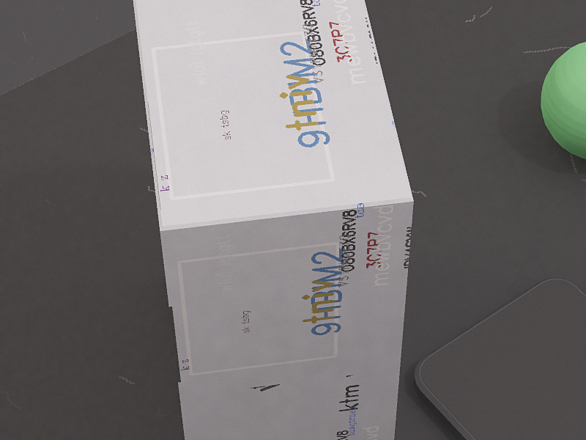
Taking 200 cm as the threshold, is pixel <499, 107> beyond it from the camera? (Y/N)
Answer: N
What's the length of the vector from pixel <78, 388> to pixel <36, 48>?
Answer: 103.8 cm
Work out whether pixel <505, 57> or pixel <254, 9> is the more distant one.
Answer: Pixel <505, 57>
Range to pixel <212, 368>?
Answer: 47.2 cm
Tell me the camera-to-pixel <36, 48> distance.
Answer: 155.8 cm
